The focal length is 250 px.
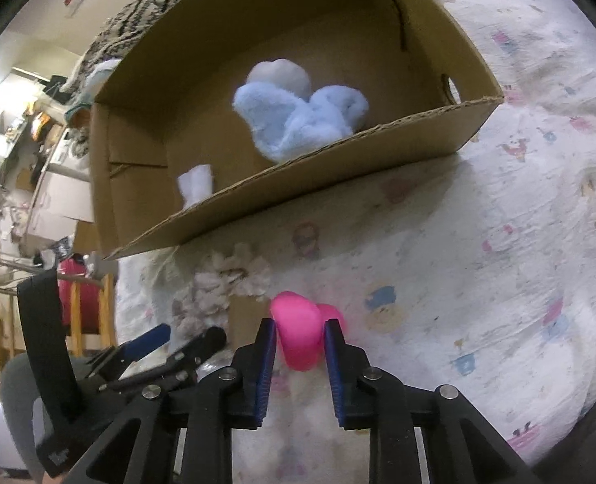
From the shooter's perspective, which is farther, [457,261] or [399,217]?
[399,217]

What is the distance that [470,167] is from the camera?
122mm

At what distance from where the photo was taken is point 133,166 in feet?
0.718

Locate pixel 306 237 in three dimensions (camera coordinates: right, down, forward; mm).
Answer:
(6, -3, 177)

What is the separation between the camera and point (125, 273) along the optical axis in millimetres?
284

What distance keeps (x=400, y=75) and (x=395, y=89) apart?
0.58 inches

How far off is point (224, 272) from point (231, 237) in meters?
0.037

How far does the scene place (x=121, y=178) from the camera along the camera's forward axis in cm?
20.5

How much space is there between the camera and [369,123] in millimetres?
166

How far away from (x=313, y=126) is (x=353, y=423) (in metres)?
0.123

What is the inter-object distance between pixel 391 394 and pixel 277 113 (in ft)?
0.434

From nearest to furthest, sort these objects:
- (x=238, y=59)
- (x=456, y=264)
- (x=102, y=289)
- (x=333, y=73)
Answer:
(x=456, y=264), (x=333, y=73), (x=238, y=59), (x=102, y=289)

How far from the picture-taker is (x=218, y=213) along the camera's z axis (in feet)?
0.490

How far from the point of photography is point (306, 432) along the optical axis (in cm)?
12.6

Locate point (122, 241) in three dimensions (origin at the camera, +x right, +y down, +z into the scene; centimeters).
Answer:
(-16.4, -0.4, 19.3)

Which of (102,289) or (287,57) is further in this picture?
(102,289)

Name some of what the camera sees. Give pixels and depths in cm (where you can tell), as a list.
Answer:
- bed [508, 266]: 9.6 cm
- pink soft toy [298, 334]: 11.4 cm
- blue plush [300, 120]: 11.7 cm
- cardboard box [304, 185]

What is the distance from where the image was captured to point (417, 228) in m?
0.133
